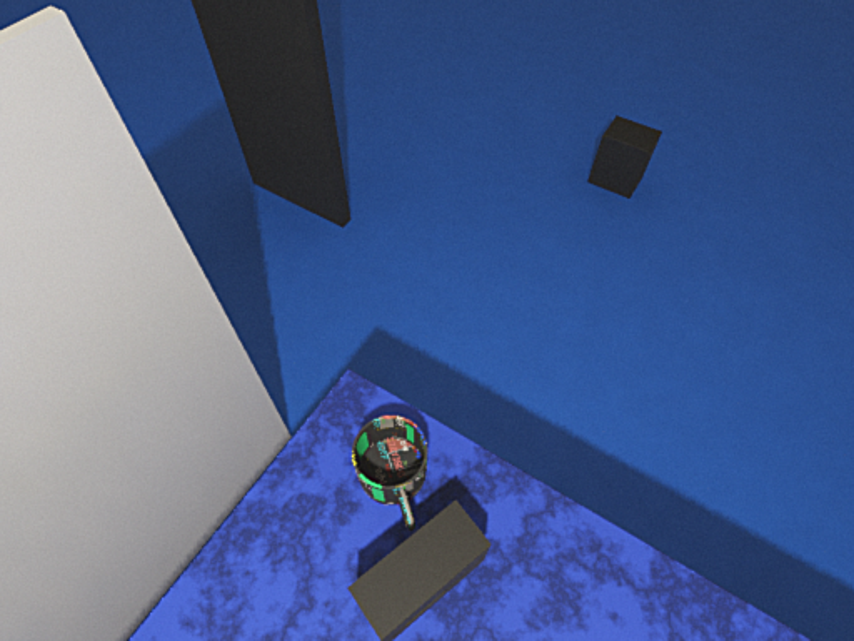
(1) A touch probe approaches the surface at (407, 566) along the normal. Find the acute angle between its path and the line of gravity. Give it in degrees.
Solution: 0
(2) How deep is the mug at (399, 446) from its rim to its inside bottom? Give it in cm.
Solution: 6.2
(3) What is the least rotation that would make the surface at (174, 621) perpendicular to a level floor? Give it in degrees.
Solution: 90
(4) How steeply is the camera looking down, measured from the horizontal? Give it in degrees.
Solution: 56
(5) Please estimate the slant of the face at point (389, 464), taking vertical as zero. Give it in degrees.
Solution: 90
